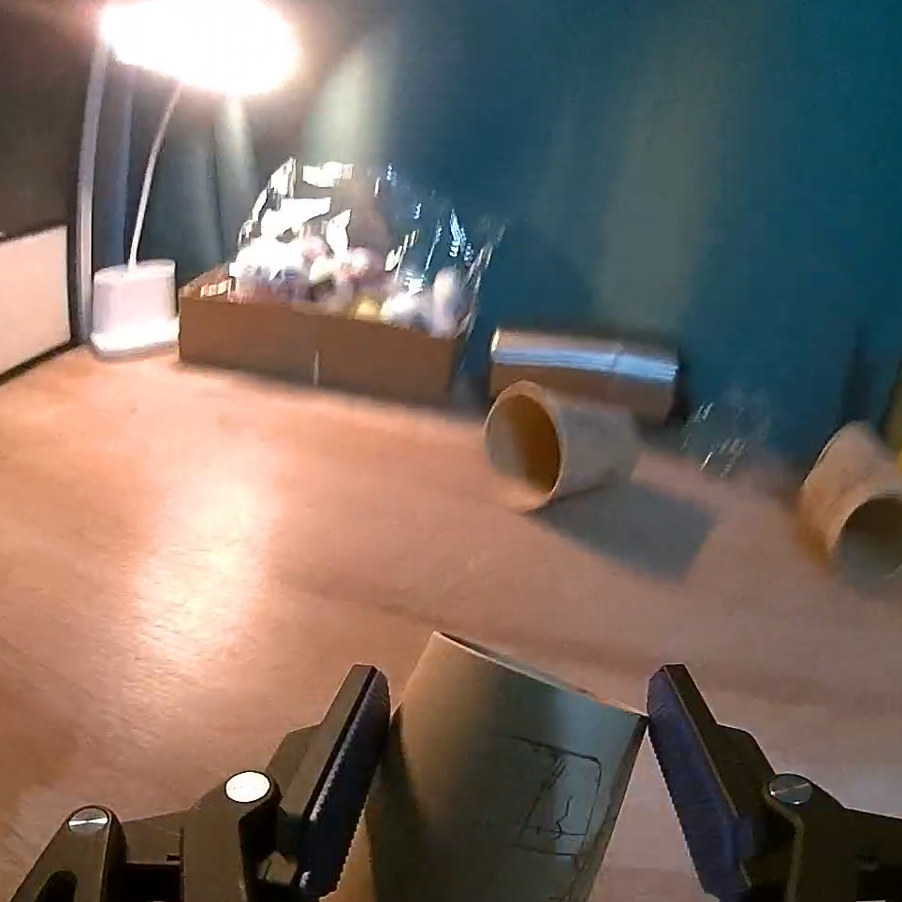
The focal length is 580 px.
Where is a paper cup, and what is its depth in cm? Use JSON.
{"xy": [564, 464], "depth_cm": 32.0}
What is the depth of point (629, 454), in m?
0.369
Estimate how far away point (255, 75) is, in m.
0.360
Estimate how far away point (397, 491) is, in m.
0.341
